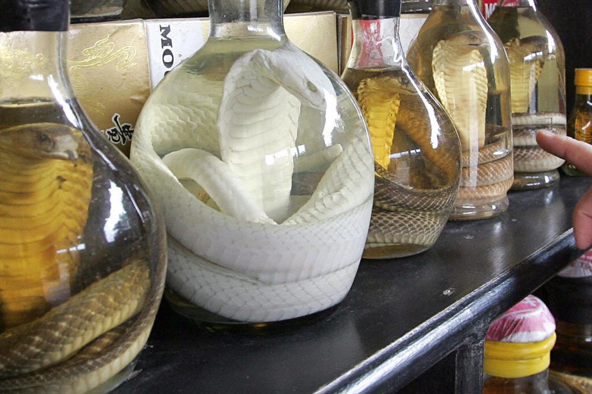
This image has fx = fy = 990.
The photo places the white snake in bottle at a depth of 0.59 metres.
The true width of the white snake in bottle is 0.13 metres.
